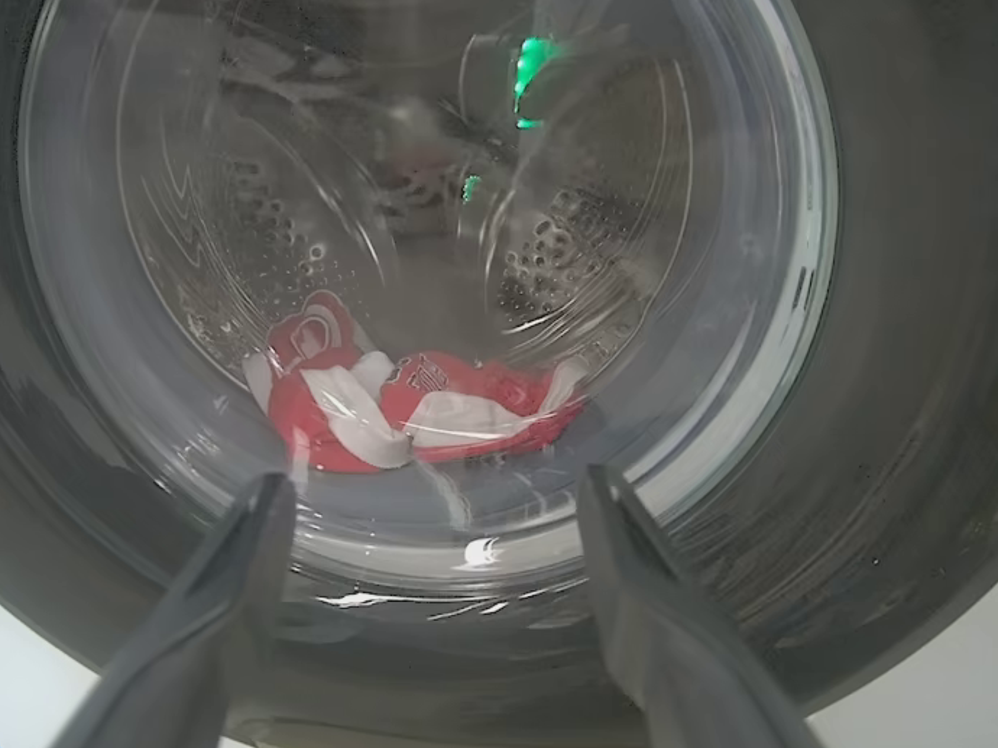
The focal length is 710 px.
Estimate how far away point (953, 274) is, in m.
0.257
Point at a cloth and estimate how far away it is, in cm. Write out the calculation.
Position in the image: (366, 413)
Opposite edges: (246, 360), (553, 442)
Span in the image = sqrt((553 - 246)**2 + (442 - 360)**2) = 318 px
Physical span ~ 17.8 cm
Depth = focal length * physical span / span in the image = 710 * 17.8 / 318 = 39.7 cm
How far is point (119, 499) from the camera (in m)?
0.318
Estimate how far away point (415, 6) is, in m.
0.284
